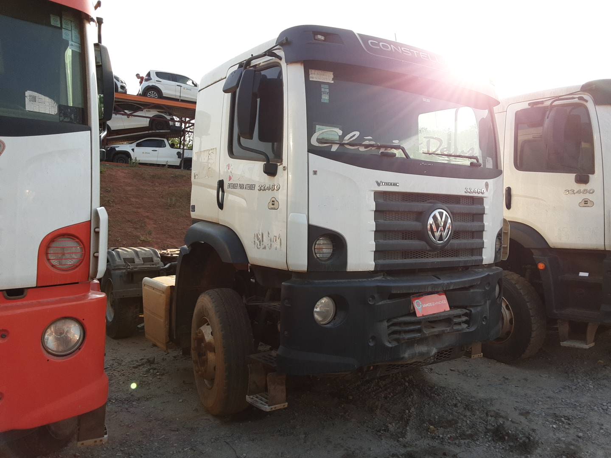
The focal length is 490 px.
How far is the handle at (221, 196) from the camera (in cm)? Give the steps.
Edges: (220, 179), (220, 210)
Actual size ≈ 26.4 cm
Size in pixels = 210 − 179 = 31 px
Distance from the camera = focal length × actual size / size in pixels = 490 × 26.4 / 31 = 417.3 cm
